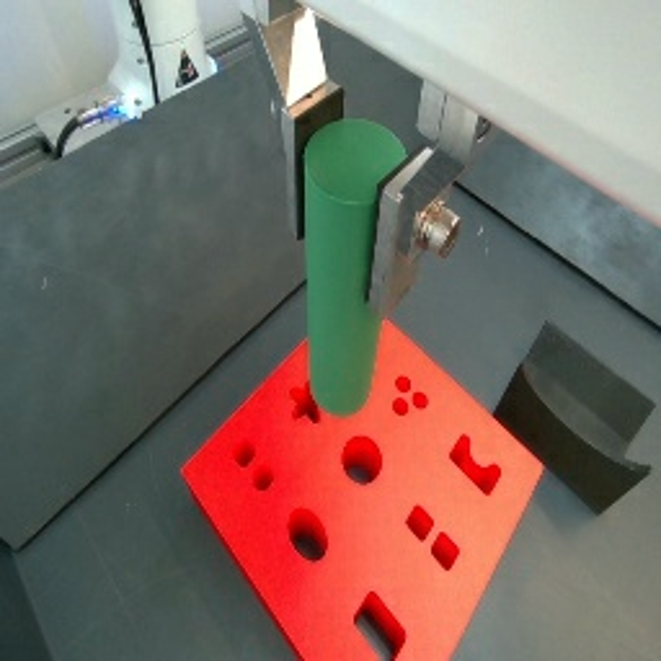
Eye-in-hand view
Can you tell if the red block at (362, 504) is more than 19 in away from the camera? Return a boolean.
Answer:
false
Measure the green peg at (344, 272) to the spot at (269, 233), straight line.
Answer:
They're about 37 cm apart.
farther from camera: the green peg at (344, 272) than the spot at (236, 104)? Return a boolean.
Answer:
false
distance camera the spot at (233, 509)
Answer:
33 cm.
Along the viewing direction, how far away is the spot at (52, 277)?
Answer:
Approximately 36 cm.
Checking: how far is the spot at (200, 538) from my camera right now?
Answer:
I'd estimate 37 cm.
